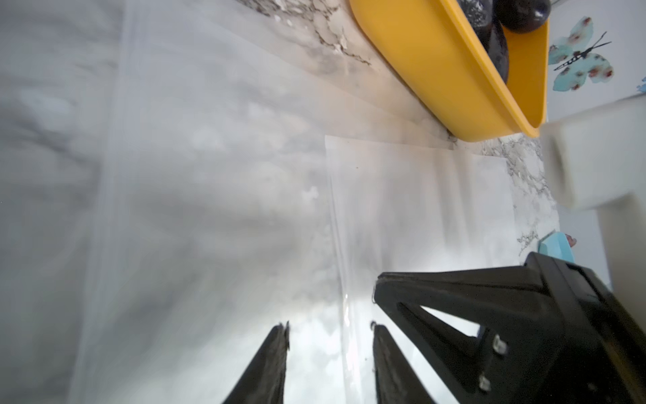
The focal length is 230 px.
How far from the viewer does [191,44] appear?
0.12 metres

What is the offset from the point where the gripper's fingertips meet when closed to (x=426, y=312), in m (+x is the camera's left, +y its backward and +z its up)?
(-0.056, -0.031, -0.005)

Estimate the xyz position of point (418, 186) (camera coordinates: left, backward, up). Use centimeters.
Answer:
(-9.4, -23.0, 1.9)

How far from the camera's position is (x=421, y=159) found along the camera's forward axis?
23.6cm

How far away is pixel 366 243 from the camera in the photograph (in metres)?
0.18

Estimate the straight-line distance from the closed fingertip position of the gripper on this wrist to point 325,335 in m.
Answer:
0.07

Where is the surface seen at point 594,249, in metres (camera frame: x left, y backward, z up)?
(-0.608, -0.511, -0.092)

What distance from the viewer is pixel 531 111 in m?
0.25

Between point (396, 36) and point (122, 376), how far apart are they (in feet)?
0.85

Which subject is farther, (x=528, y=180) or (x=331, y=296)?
(x=528, y=180)

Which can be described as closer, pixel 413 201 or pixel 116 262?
pixel 116 262

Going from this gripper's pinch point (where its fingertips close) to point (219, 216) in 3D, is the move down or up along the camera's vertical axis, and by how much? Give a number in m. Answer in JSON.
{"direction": "up", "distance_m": 0.045}

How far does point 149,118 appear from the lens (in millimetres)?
113

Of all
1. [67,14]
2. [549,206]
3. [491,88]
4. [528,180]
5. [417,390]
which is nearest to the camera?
[417,390]

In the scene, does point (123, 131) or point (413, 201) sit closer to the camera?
point (123, 131)

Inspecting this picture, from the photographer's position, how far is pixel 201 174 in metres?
0.12

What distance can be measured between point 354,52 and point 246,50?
0.318ft

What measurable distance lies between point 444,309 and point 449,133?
0.23 m

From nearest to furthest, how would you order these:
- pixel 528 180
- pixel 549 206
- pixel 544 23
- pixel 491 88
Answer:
pixel 491 88, pixel 544 23, pixel 528 180, pixel 549 206

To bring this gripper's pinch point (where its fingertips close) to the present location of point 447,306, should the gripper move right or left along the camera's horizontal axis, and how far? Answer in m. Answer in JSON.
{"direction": "right", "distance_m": 0.056}

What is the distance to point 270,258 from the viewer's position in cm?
14.2

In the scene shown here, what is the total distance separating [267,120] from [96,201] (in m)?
0.09

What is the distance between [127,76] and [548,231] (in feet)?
2.17

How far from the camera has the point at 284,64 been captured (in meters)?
0.16

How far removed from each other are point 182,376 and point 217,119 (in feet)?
0.42

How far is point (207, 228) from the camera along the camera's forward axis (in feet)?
0.41

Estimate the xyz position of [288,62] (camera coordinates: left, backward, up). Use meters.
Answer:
(0.026, -0.158, 0.094)
